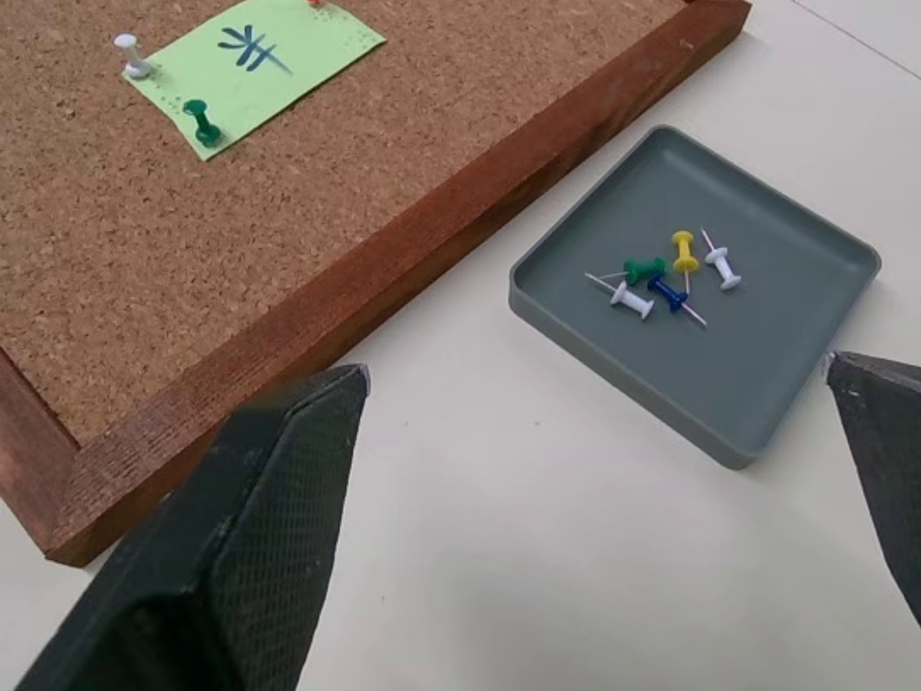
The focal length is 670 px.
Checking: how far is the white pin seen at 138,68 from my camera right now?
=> 22.3 cm
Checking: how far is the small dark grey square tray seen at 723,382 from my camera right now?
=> 19.9 cm
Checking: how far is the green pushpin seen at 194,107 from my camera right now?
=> 21.0 cm
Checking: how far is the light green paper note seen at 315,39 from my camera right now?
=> 24.2 cm
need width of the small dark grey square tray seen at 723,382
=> 9.1 cm
